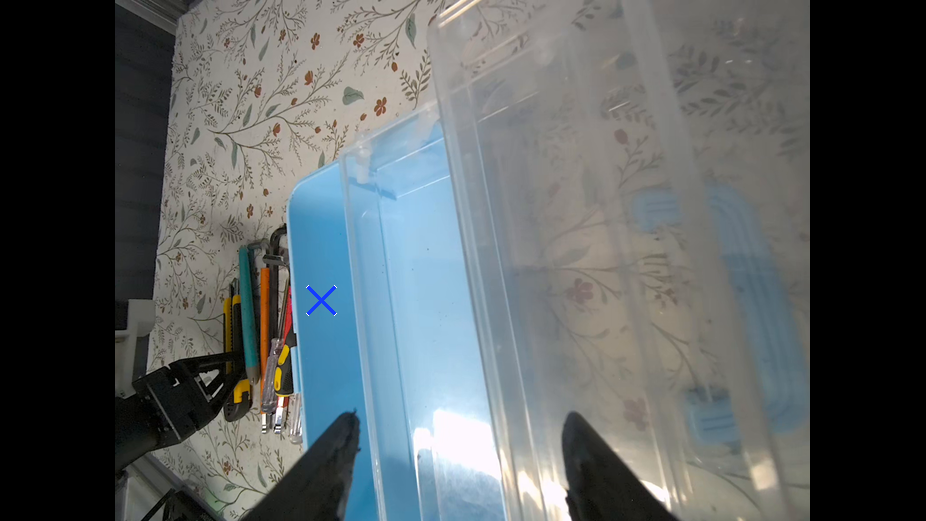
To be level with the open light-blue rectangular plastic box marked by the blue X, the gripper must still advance 13.7 centimeters.
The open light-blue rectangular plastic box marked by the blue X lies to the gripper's left.
